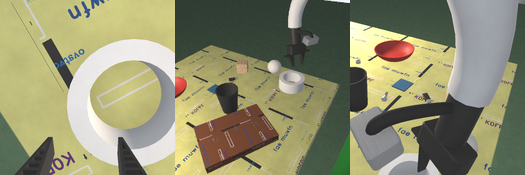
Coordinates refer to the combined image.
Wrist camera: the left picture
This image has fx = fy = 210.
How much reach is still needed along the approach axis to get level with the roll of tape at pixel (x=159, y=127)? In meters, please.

0.054 meters.

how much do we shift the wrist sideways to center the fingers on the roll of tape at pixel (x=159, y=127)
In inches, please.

Right 2.5 inches.

